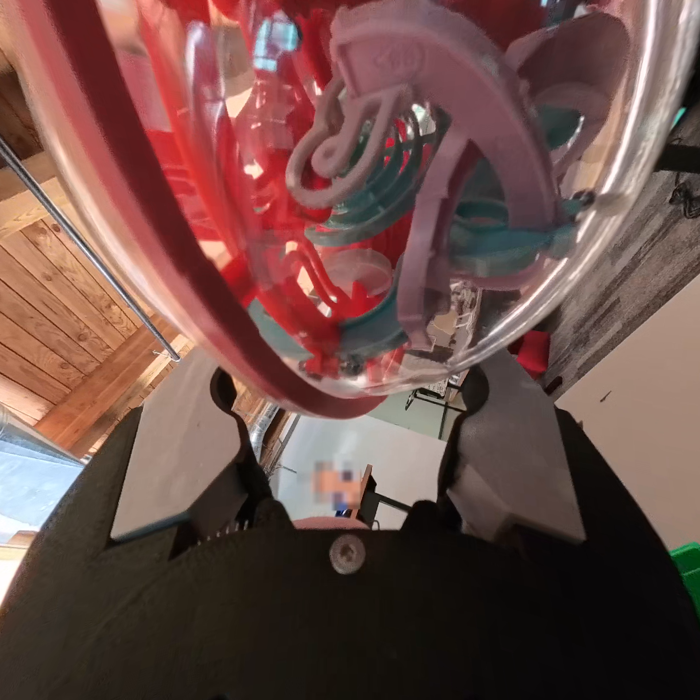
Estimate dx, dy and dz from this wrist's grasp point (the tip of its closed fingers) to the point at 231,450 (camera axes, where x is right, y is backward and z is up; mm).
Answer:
(-29, 81, -40)

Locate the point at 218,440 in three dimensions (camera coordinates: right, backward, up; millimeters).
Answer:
(-33, -73, -23)

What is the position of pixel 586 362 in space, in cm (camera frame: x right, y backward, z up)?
(167.8, -208.7, -9.2)

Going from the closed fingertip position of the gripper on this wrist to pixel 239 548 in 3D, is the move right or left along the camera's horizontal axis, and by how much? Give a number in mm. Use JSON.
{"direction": "left", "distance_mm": 19}

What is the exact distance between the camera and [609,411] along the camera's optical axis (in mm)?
633

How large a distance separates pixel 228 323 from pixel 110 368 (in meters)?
2.897

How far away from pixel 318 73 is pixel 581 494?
10.0cm

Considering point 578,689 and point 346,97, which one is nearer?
point 578,689

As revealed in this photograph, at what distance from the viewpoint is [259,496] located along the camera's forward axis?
0.080 meters

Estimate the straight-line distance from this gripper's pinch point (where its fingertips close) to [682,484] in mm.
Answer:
605

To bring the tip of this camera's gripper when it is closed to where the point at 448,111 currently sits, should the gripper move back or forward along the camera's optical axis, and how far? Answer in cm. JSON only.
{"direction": "back", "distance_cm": 9.8}

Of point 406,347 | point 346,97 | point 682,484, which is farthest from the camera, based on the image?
point 682,484

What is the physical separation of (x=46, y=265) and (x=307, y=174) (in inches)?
104.25

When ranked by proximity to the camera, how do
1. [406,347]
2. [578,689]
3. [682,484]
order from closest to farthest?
[578,689] < [406,347] < [682,484]

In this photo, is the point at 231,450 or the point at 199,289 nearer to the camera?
the point at 199,289

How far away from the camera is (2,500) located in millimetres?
1236

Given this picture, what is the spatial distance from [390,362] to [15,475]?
193.4cm

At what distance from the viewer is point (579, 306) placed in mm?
2410

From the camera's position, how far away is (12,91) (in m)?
1.553

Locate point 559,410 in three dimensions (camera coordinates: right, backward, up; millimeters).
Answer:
(59, -82, -17)

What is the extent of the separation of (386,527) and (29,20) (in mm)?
4985

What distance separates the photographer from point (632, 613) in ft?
0.150

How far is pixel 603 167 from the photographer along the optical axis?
2.46 inches

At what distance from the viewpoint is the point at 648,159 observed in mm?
62

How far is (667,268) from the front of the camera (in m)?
1.562

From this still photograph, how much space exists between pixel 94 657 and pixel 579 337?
9.423ft

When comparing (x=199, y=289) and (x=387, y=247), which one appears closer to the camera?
(x=199, y=289)
